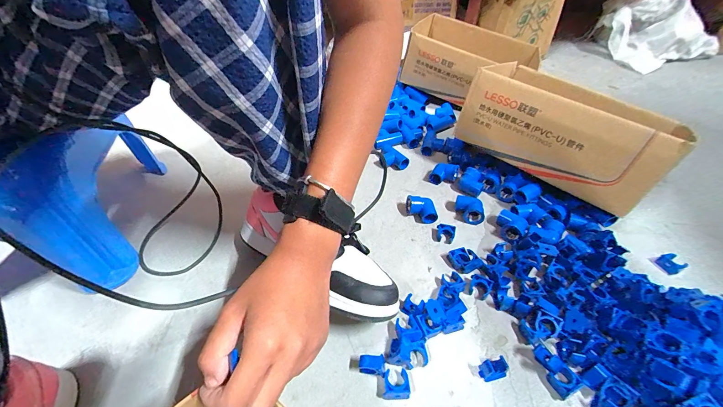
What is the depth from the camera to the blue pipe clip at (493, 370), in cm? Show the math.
Edges: (478, 373), (508, 365)
Physical size across the view ≈ 3.5 cm
Size in the image = √((508 − 478)² + (373 − 365)²) = 31 px
Focal length ≈ 310 px
Distance from the camera = focal length × physical size / size in the image = 310 × 3.5 / 31 = 35.0 cm
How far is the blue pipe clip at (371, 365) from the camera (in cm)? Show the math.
Edges: (358, 364), (384, 364)
Physical size across the view ≈ 2.9 cm
Size in the image = 384 − 358 = 26 px
Distance from the camera = focal length × physical size / size in the image = 310 × 2.9 / 26 = 34.6 cm
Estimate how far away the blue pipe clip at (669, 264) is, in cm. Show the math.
Edges: (649, 259), (688, 265)
Physical size across the view ≈ 5.6 cm
Size in the image = √((688 − 649)² + (265 − 259)²) = 39 px
Distance from the camera = focal length × physical size / size in the image = 310 × 5.6 / 39 = 44.5 cm
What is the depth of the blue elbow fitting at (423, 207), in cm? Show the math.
Edges: (406, 211), (436, 211)
Physical size across the view ≈ 5.0 cm
Size in the image = 436 − 406 = 30 px
Distance from the camera = focal length × physical size / size in the image = 310 × 5.0 / 30 = 51.7 cm
